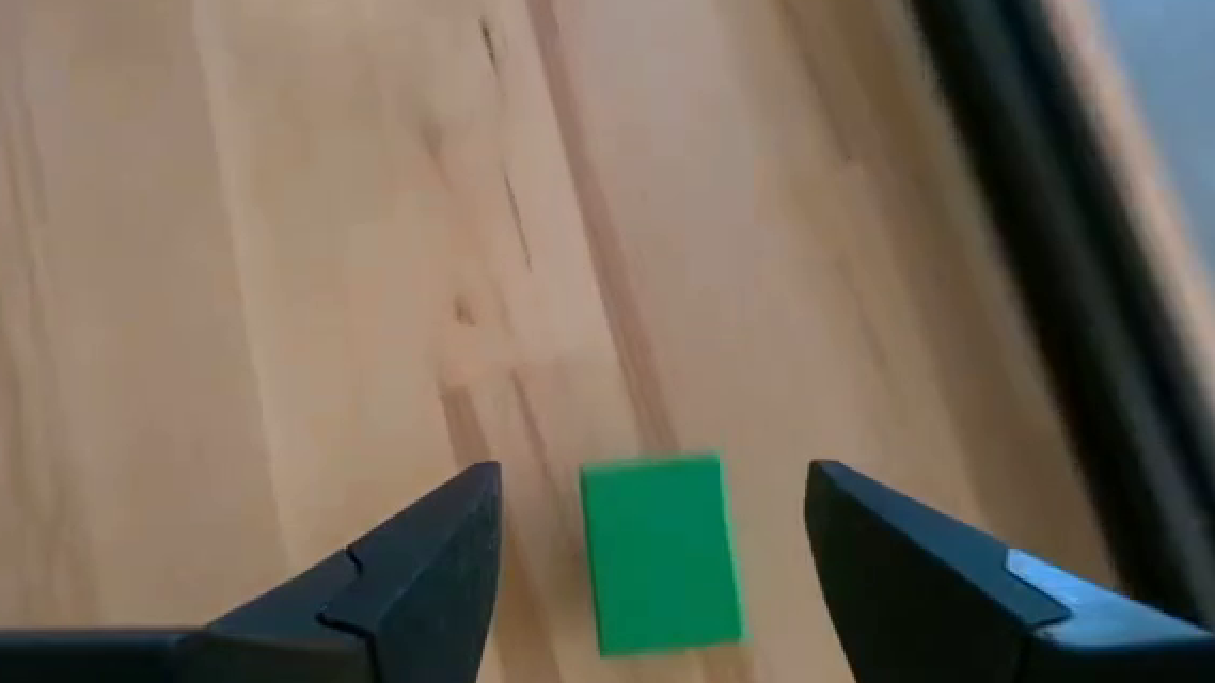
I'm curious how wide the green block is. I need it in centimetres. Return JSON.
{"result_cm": 3.0}
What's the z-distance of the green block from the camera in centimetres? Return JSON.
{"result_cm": 14.3}
